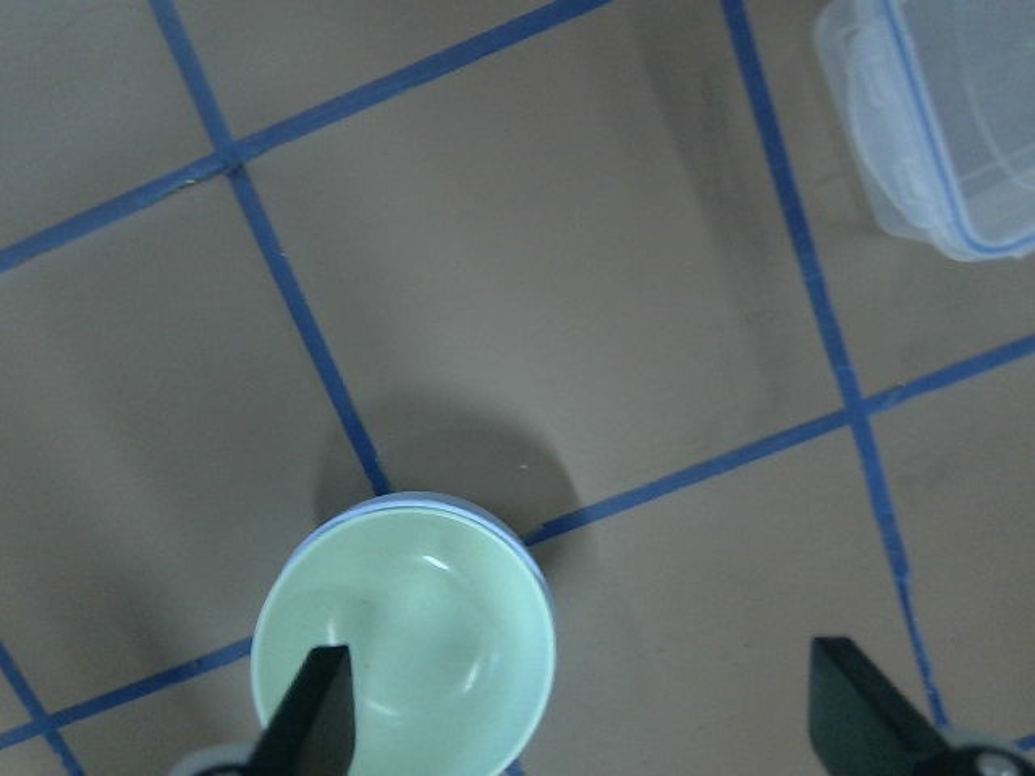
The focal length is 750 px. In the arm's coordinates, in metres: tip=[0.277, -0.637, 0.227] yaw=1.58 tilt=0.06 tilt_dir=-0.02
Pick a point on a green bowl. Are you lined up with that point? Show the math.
Green bowl: pixel (406, 657)
Where the gripper would land: (545, 421)
Error right in the picture ≈ -0.076 m
Error up in the picture ≈ -0.123 m
Picture right, in the arm's axes = (cos(yaw), sin(yaw)) = (cos(1.58), sin(1.58)) = (-0.009, 1.000)
Picture up, in the arm's axes = (-sin(yaw), cos(yaw)) = (-1.000, -0.009)
Move = error right × picture right + error up × picture up = -0.076 × (-0.009, 1.000) + (-0.123) × (-1.000, -0.009) = (0.124, -0.075) m
Goal = tip + move = (0.277, -0.637) + (0.124, -0.075) = (0.401, -0.712) m
Length of the move = √(0.124² + (-0.075)²) = 0.145 m
Lined up (within 0.02 m)? 0.145 ≥ 0.02, so no
